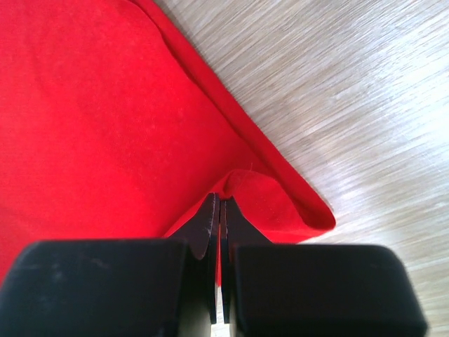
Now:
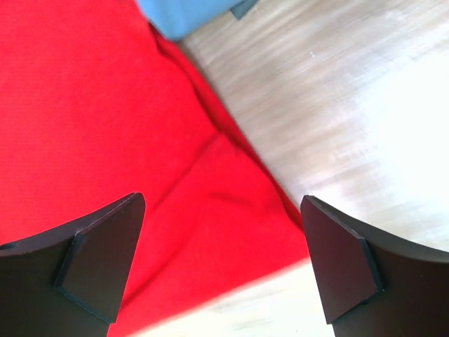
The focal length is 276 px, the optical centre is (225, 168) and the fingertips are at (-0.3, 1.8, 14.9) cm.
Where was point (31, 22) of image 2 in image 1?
out of view
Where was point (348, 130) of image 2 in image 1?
[345, 63]
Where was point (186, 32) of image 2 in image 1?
out of view
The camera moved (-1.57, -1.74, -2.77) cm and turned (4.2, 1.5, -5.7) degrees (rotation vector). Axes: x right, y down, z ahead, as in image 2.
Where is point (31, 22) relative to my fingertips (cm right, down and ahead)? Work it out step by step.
Match in image 1: out of view, so can't triangulate
Depth ≈ 25.0 cm
Right of the camera ≈ -17.9 cm
Down from the camera ≈ -13.3 cm
From the fingertips = (right, down, depth) − fingertips = (-17.9, -13.3, 25.0) − (-0.3, 1.8, 14.9) = (-17.6, -15.1, 10.1) cm
Would the fingertips close on that exact spot? no
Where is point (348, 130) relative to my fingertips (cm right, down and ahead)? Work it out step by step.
Match in image 1: (345, 63)
Lens distortion: small
With the camera's turn undone = (345, 63) rotated by (-4.2, -1.5, 5.7) degrees = (342, 98)
Disparity in y = 98 − 130 = -32 px
Pixels from centre = 98 − 168 = -70 px
Depth = (focal length × move down − pixels from centre × move ahead) / disparity = (276 × (-1.74) − (-70) × (-2.77)) / (-32) = (-480.24 − 193.9) / (-32) = -674.14 / (-32) = 21.1 cm
Right of the camera = (x − centre x) × depth / focal length = (348 − 225) × 21.1 / 276 = 9.4 cm
Down from the camera = (y − centre y) × depth / focal length = (130 − 168) × 21.1 / 276 = -2.9 cm
From the fingertips = (right, down, depth) − fingertips = (9.4, -2.9, 21.1) − (-0.3, 1.8, 14.9) = (9.7, -4.7, 6.2) cm
Would the fingertips close on that exact spot? no
